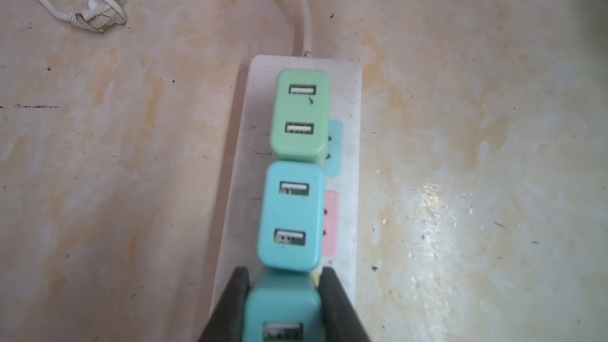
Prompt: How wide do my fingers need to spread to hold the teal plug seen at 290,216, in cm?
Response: 2.5 cm

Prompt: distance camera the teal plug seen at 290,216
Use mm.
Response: 97 mm

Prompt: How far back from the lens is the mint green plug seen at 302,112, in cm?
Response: 10.7 cm

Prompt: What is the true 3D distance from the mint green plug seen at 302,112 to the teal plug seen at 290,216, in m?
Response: 0.042 m

